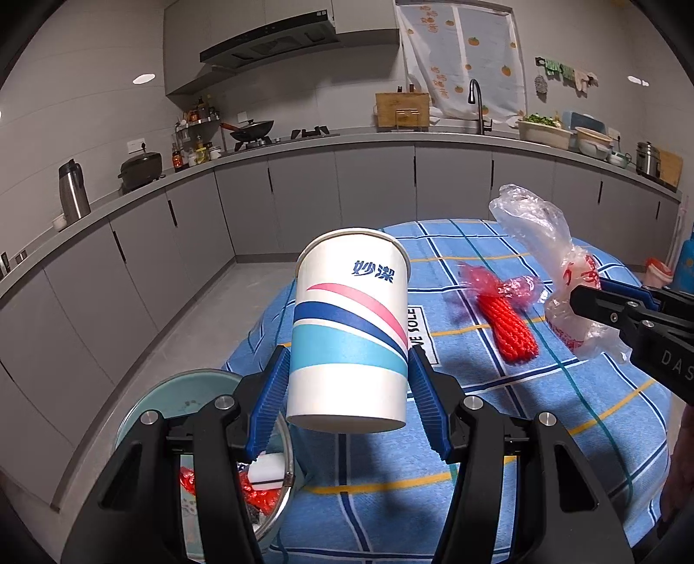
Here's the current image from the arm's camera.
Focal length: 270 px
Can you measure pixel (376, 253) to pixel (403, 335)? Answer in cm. 4.0 centimetres
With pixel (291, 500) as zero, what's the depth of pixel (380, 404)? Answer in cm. -6.8 centimetres
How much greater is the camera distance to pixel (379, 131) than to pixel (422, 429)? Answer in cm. 142.9 centimetres
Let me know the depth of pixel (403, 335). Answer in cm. 11.5 centimetres
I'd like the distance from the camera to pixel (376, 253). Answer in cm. 12.6 centimetres
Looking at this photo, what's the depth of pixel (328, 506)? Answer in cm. 14.3 centimetres
